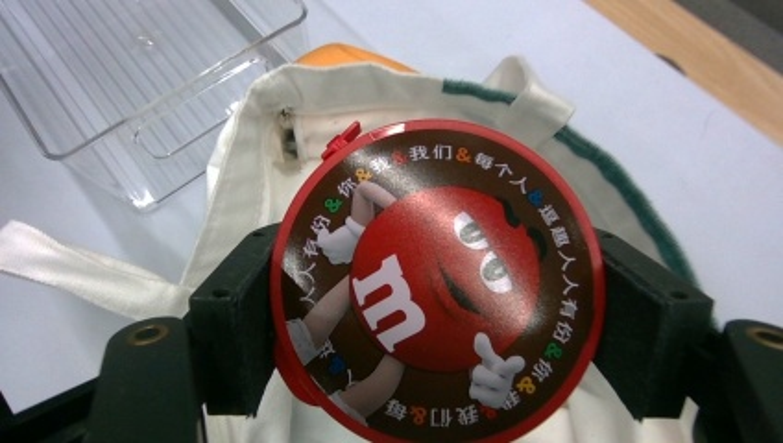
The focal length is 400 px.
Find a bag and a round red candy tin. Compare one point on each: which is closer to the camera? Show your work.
Bag: pixel (305, 100), depth ≈ 18.9 cm
Round red candy tin: pixel (438, 268), depth ≈ 7.0 cm
Depths: 7.0 < 18.9
Answer: round red candy tin
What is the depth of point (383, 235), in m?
0.070
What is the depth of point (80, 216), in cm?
26.0
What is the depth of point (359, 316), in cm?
7.0
